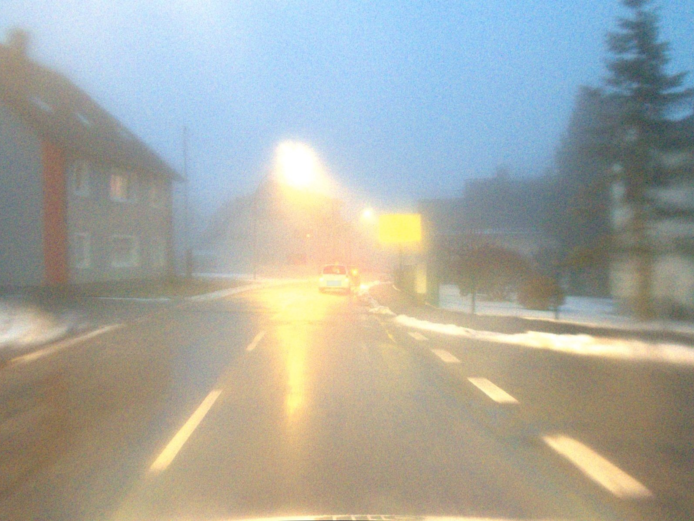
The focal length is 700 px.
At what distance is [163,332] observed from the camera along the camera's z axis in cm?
1402

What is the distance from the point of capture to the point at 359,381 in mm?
8722

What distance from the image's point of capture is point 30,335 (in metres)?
13.0

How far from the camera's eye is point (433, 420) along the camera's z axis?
21.9 feet

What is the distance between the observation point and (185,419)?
6.64 metres

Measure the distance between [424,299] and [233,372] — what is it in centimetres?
1563

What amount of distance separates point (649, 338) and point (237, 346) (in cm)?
725

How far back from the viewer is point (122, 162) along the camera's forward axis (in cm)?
3094

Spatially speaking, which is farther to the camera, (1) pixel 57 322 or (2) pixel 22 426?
(1) pixel 57 322

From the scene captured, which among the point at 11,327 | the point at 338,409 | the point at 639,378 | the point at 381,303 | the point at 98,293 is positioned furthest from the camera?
the point at 98,293

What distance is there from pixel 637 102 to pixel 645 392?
1060 cm

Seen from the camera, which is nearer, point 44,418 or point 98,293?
point 44,418

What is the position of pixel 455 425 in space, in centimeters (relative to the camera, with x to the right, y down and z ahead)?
(100, 145, 650)

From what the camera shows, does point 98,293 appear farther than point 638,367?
Yes

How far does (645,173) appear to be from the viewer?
18042mm

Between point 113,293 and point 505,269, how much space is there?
1406cm

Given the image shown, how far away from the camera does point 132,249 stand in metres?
32.7

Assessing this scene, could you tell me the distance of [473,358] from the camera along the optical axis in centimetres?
1081

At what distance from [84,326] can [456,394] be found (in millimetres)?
9702

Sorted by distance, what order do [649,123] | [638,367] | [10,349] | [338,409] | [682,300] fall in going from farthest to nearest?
[682,300] > [649,123] > [10,349] > [638,367] > [338,409]

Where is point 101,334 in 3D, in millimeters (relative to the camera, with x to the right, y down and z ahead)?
(-4806, 1374, 13650)

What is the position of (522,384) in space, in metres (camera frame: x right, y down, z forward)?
(2.14, 1.44, 8.59)

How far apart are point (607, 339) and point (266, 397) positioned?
23.2 feet
